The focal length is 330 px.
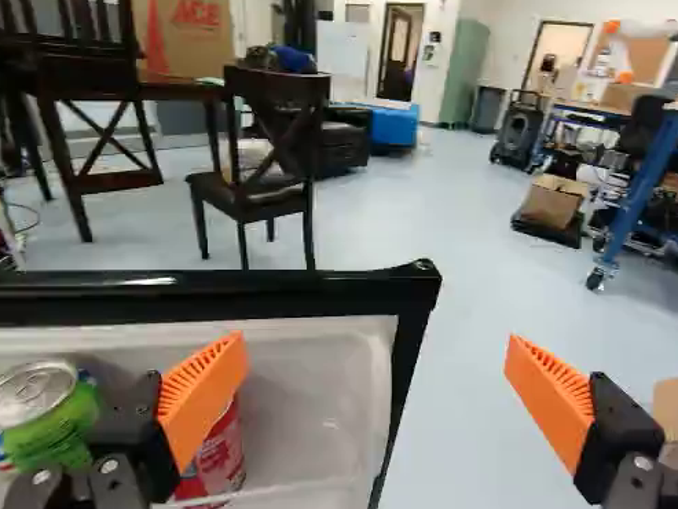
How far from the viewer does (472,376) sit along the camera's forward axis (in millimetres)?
1171

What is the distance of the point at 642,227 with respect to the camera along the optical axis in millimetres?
1584

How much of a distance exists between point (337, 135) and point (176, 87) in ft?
4.291

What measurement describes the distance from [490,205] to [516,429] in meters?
2.226

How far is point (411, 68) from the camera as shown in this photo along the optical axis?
21.304 feet

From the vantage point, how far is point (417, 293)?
25.9 centimetres

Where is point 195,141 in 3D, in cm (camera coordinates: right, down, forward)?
(-146.2, -117.2, 366.4)

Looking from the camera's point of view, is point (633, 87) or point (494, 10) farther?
point (494, 10)

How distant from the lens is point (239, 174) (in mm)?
1301

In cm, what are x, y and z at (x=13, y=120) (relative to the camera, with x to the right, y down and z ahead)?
(-170.4, -70.3, 192.6)

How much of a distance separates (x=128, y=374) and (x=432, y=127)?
738.9 centimetres

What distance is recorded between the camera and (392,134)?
12.222 ft

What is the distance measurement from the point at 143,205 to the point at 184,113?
63.86 inches

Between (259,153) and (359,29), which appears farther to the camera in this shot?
(359,29)

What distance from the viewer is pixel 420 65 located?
6247 mm

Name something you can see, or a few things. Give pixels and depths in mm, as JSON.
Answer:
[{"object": "dark wooden chair", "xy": [257, 186], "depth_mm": 1424}]

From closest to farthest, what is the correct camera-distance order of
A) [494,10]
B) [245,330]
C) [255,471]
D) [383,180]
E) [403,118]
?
[245,330], [255,471], [383,180], [403,118], [494,10]

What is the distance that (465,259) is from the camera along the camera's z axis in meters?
1.939
